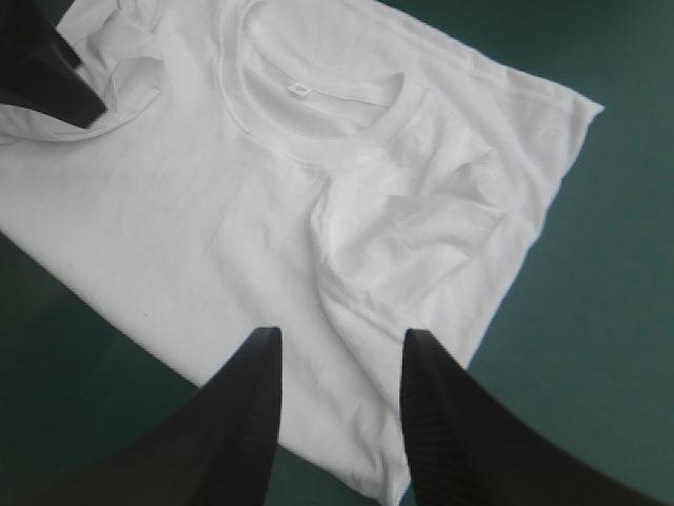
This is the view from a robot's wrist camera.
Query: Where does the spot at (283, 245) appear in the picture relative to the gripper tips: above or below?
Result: The spot at (283, 245) appears above the gripper tips in the picture.
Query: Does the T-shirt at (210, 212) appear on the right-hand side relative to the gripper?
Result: No.
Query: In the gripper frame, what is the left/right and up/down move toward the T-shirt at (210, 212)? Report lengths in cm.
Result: It's 9.8 cm left and 5.5 cm down.
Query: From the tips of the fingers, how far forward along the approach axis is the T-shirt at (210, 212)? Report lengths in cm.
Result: Something like 27.1 cm.
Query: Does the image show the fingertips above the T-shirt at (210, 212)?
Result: No.
